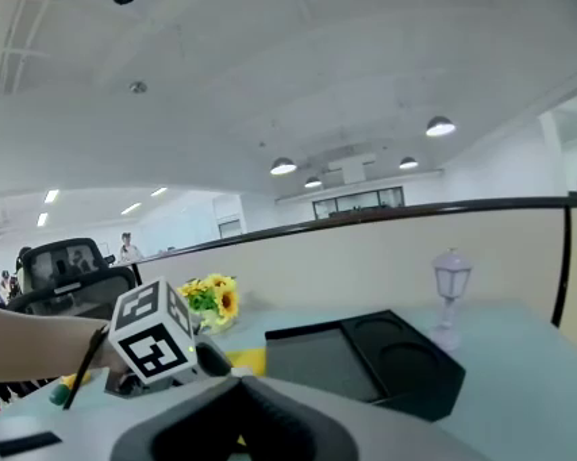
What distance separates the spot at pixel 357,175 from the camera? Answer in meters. approximately 6.351 m
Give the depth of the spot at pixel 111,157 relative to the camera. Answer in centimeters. approximately 233.4 cm
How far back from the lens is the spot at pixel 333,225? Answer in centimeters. approximately 61.7 cm
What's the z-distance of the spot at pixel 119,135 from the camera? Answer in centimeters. approximately 240.4 cm
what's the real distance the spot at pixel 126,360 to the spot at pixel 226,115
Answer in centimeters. approximately 457.7 cm
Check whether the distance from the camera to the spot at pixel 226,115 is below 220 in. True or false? true
